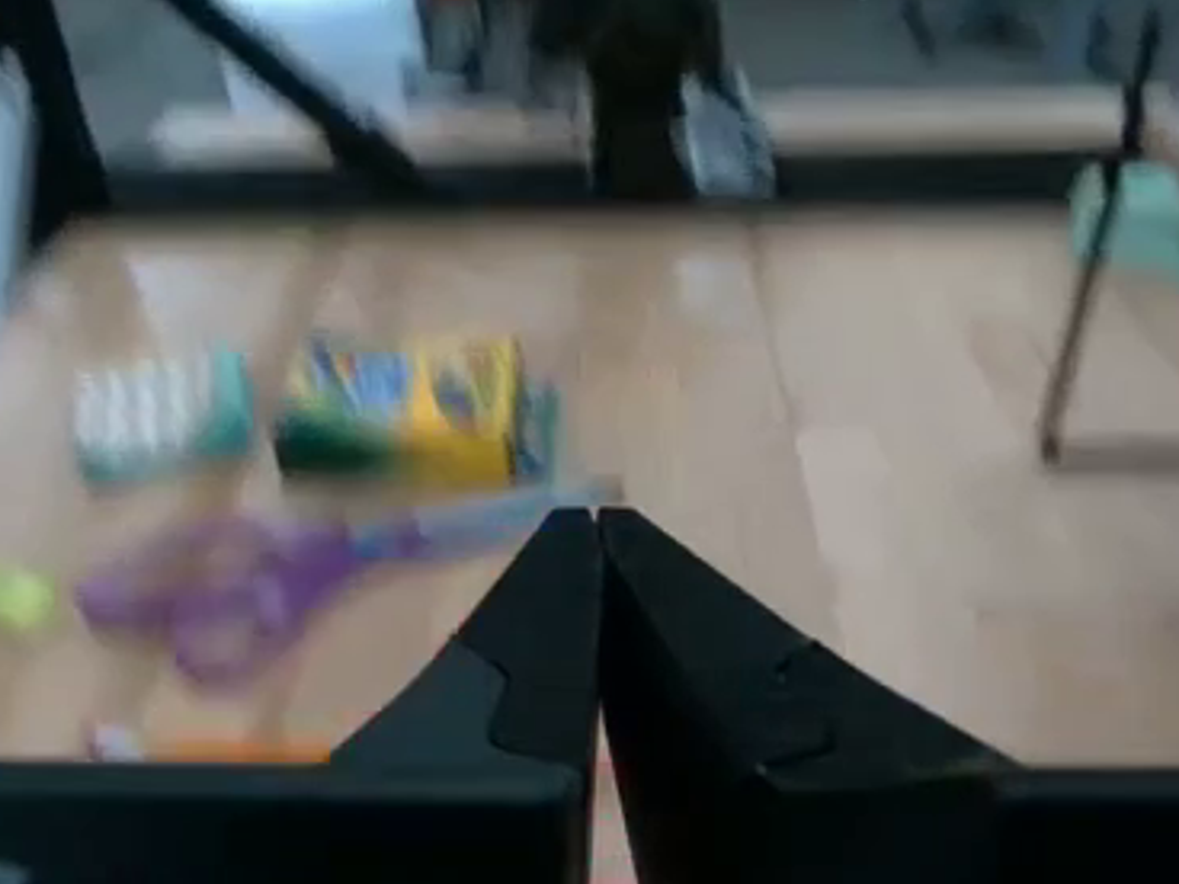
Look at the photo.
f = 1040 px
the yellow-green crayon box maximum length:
118 millimetres
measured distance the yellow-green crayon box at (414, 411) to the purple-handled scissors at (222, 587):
103 millimetres
